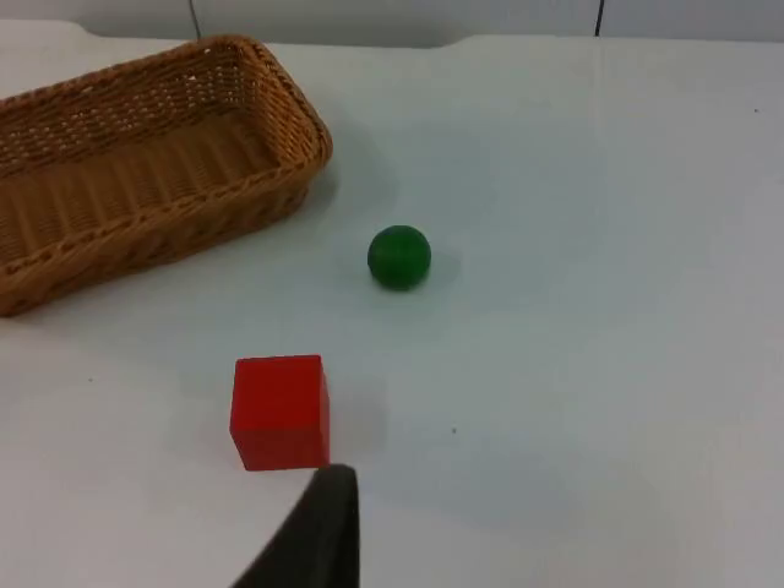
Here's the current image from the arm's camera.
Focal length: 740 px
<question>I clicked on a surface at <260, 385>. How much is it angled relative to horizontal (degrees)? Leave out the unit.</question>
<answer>1</answer>
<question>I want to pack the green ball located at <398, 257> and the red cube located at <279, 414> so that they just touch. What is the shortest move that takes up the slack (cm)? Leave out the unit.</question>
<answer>9</answer>
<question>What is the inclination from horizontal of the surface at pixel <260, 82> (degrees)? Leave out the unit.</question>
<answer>73</answer>
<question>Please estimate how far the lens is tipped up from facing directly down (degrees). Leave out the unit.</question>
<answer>41</answer>
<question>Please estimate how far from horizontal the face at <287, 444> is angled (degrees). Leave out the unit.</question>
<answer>87</answer>
